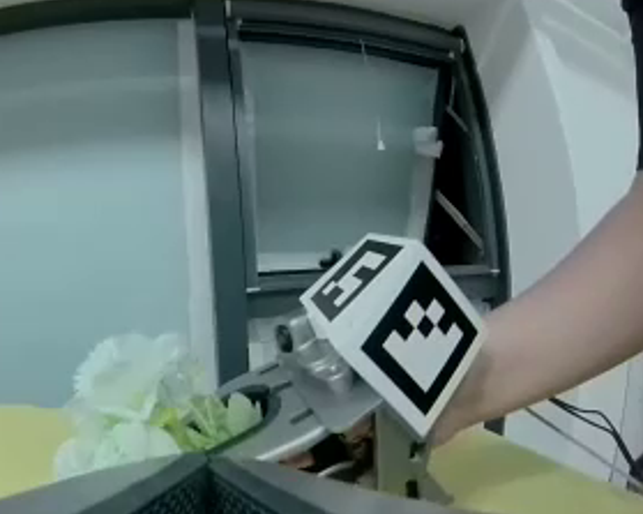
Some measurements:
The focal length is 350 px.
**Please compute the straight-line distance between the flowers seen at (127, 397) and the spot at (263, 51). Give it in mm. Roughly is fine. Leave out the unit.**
1180

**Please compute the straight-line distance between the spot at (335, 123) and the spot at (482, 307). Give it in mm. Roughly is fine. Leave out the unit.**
779

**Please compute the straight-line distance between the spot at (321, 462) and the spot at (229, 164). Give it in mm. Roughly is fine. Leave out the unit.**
738

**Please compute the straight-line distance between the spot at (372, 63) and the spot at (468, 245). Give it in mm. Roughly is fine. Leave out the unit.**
714

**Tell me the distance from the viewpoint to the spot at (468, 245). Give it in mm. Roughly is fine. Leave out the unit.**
1259

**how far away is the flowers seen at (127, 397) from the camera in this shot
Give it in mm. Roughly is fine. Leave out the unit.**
139

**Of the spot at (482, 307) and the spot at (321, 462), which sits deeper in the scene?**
spot at (482, 307)

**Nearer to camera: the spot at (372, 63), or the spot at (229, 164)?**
spot at (229, 164)

